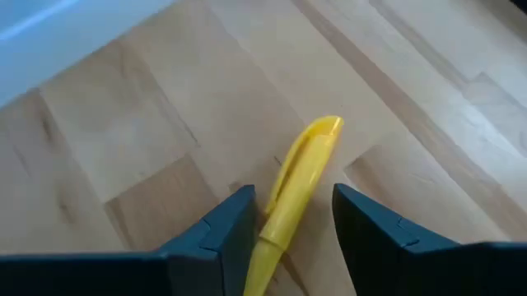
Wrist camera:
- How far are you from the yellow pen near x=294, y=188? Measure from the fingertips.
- 0.003 m
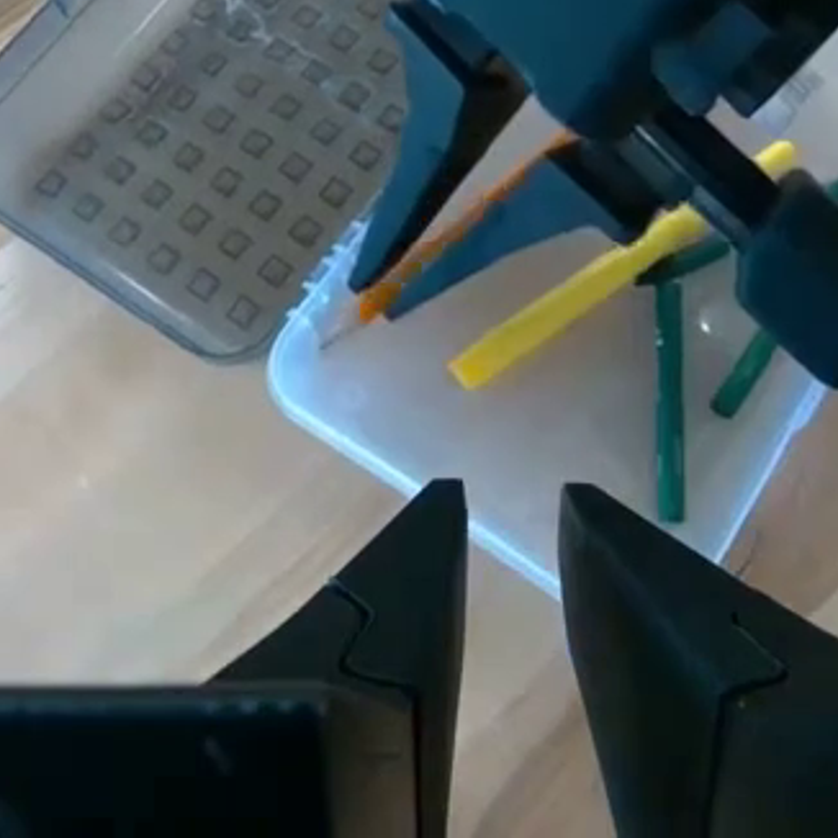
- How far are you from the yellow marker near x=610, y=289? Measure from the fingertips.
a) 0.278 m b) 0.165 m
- b) 0.165 m
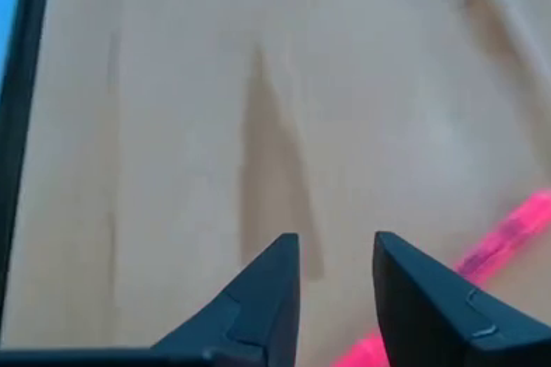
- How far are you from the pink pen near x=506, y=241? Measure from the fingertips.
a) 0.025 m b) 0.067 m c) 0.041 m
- b) 0.067 m
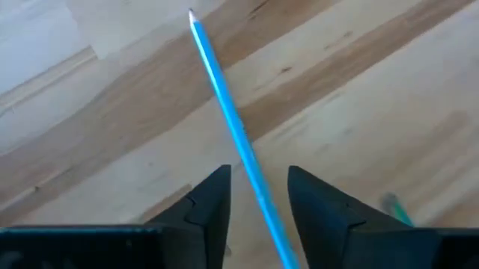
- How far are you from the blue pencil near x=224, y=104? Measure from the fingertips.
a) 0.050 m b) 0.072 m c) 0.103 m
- a) 0.050 m
